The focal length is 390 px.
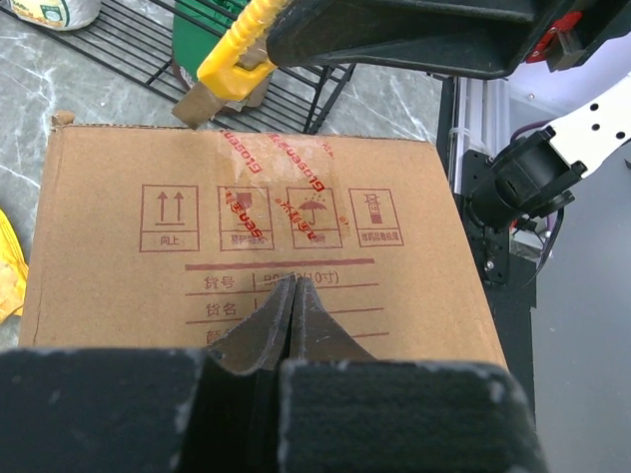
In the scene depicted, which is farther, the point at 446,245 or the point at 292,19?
the point at 446,245

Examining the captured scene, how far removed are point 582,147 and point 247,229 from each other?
0.375m

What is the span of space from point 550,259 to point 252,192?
50.8 cm

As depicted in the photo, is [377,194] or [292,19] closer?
[292,19]

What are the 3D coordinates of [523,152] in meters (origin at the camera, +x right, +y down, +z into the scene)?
(0.220, -0.089, 0.412)

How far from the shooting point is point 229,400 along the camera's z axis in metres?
0.046

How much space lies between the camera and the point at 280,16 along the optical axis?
4.69 inches

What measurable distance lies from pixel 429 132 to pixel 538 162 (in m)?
0.204

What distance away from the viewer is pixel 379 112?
0.575 m

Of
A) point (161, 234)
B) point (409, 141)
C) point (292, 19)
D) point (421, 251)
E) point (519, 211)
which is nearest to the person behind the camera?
point (292, 19)

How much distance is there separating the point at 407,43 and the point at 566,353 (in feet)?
1.615

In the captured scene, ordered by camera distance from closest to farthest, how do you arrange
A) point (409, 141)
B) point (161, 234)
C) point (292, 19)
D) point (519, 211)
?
point (292, 19)
point (161, 234)
point (409, 141)
point (519, 211)

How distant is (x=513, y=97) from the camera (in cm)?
66.2

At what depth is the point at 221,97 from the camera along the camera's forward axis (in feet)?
0.503

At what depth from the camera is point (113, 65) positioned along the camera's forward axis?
1.615 feet

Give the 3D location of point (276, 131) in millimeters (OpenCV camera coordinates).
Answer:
(-51, -136, 507)

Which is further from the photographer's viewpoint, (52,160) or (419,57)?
(52,160)

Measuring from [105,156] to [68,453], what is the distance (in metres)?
0.151

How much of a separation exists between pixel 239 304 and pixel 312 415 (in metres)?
0.118

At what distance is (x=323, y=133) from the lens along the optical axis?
20.99 inches

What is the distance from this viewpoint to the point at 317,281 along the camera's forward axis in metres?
0.157

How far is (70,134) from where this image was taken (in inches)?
6.16

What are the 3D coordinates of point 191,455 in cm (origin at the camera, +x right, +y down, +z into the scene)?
(-1.2, 2.0, 3.6)
